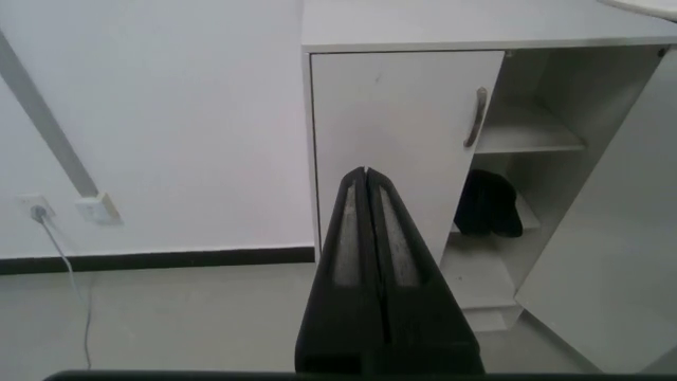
How far off is point (x=232, y=131) from whoever took this picture? -> ~91.6 cm.
What depth does the camera see point (x=287, y=283) at? -> ~121.6 cm.
Report the point-to-point distance between point (x=39, y=181) and point (x=144, y=343). -> ~56.6 cm.
how far apart point (x=61, y=329) and point (x=529, y=96) -> ~154.7 cm.
distance from camera to point (x=529, y=96)? -> ~89.5 cm.
